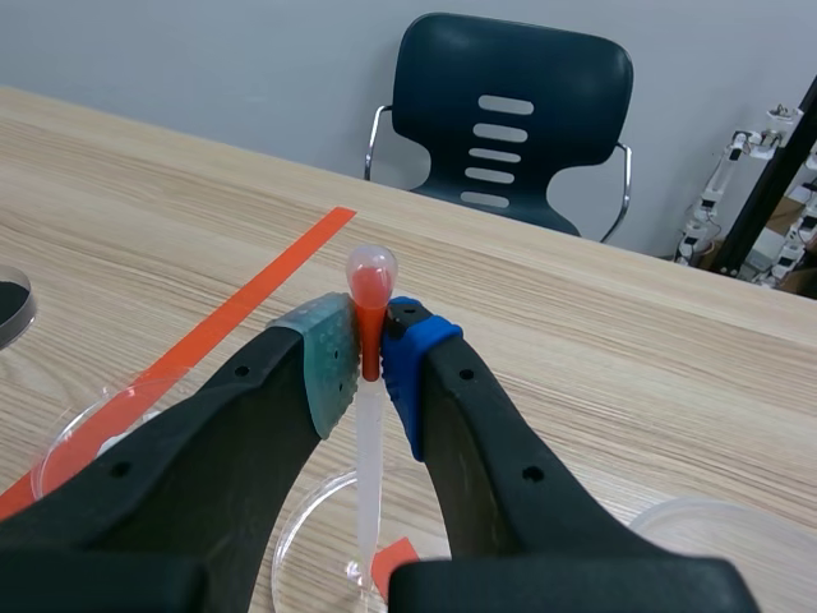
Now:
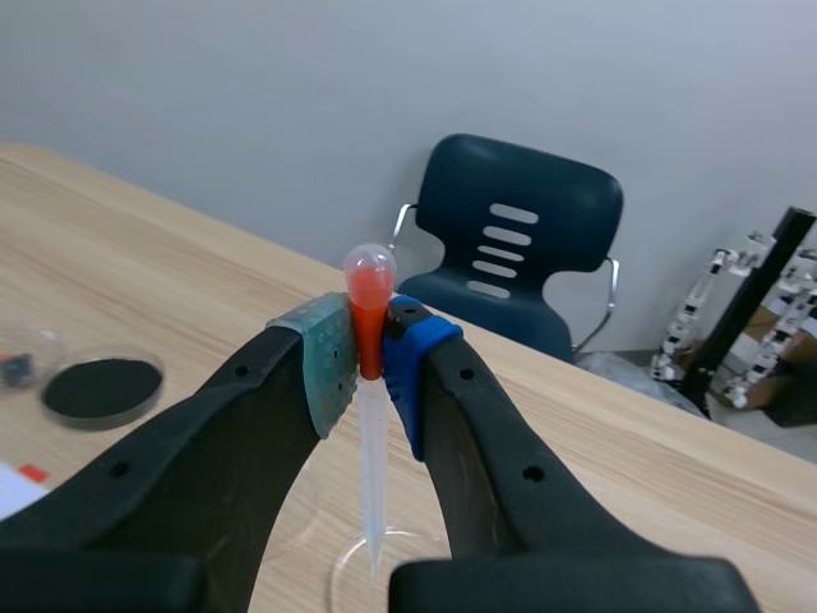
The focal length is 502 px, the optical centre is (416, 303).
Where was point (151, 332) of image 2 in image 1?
[29, 247]
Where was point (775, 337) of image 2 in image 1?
[802, 225]
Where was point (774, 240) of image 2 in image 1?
[801, 113]
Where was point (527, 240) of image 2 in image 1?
[524, 136]
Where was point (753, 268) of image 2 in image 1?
[778, 149]
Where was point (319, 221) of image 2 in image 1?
[285, 142]
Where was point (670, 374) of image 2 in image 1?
hidden
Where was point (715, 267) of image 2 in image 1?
[735, 152]
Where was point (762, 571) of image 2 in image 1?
out of view
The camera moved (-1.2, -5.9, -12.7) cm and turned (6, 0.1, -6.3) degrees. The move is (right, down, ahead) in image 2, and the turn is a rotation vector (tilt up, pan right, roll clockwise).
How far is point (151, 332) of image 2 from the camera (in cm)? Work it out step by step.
Match in image 1: (29, 247)
Lens distortion: small
Corrected for the turn = (29, 247) rotated by (-6, -0.1, 6.3) degrees = (37, 258)
Parallax in x = 37 - 151 = -114 px
Pixels from centre = 37 - 416 = -379 px
Depth = (focal length · move right - pixels from centre · move ahead) / parallax = (502 · (-1.2) - (-379) · (-12.7)) / (-114) = (-602.4 - 4813.3) / (-114) = -5415.7 / (-114) = 47.5 cm
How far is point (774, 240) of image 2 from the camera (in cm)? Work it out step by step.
Match in image 1: (801, 113)
Lens distortion: small
Corrected for the turn = (801, 113) rotated by (-6, -0.1, 6.3) degrees = (804, 213)
Parallax in x = 804 - 774 = 30 px
Pixels from centre = 804 - 416 = 388 px
Depth = (focal length · move right - pixels from centre · move ahead) / parallax = (502 · (-1.2) - 388 · (-12.7)) / 30 = (-602.4 - (-4927.6)) / 30 = 4325.2 / 30 = 144.2 cm
